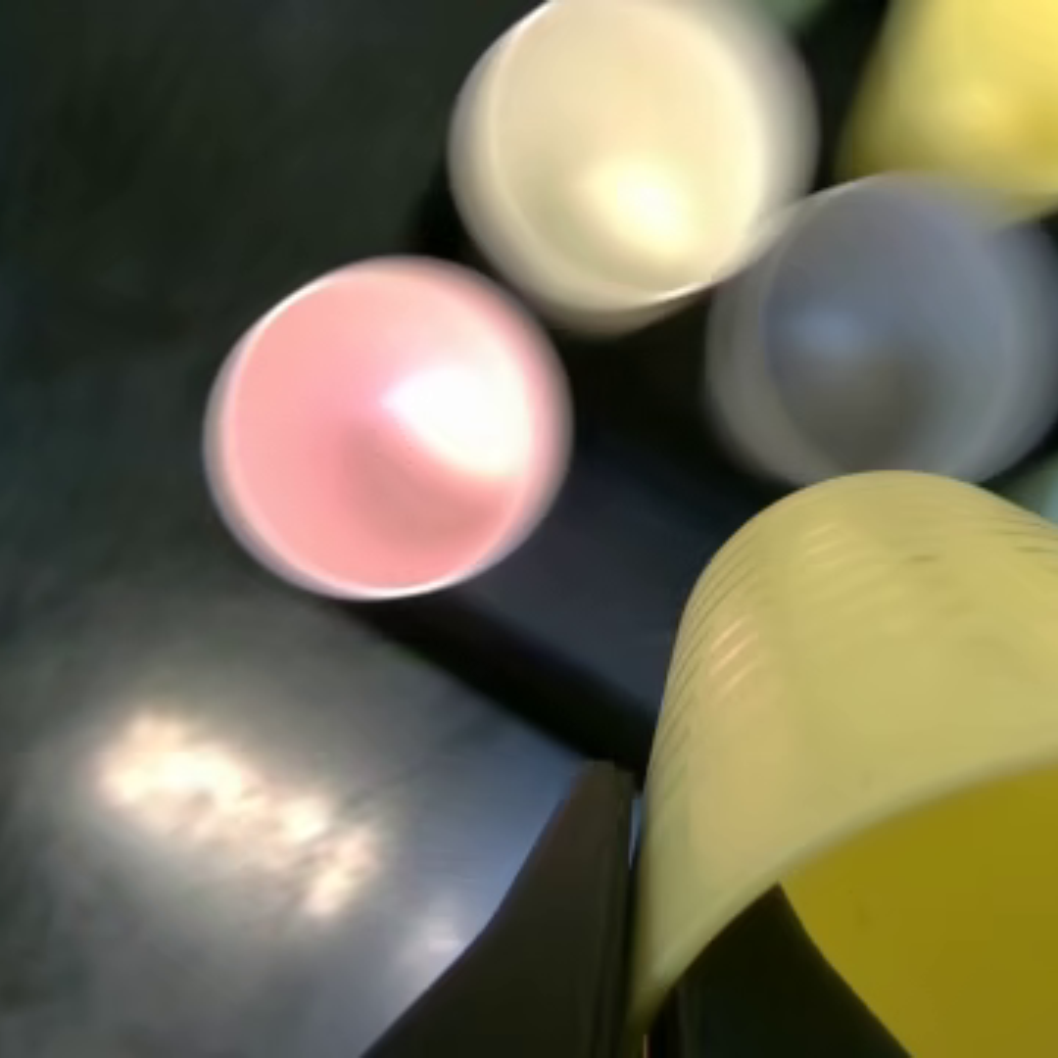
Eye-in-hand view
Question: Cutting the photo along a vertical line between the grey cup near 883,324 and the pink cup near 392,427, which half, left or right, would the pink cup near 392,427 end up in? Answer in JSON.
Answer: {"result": "left"}

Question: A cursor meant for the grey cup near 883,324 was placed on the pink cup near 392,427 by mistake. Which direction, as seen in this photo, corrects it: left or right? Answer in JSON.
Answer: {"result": "right"}

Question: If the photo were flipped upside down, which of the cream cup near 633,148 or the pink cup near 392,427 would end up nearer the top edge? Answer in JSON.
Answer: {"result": "the pink cup"}

